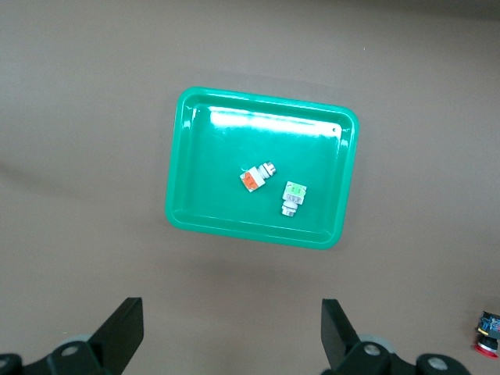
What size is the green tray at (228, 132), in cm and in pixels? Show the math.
True size ≈ 33.1 cm
Opposite edges: (171, 155), (350, 180)
Size in pixels = √((350 − 171)² + (180 − 155)²) = 181 px
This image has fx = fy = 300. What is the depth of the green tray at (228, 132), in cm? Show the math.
Distance = focal length × true size ÷ size in pixels = 300 × 33.1 ÷ 181 = 54.9 cm
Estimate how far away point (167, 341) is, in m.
0.62
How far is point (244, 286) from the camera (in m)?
0.60
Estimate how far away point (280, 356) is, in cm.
61.5
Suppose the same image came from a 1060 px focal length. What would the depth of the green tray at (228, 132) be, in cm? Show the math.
Distance = focal length × true size ÷ size in pixels = 1060 × 33.1 ÷ 181 = 193.8 cm
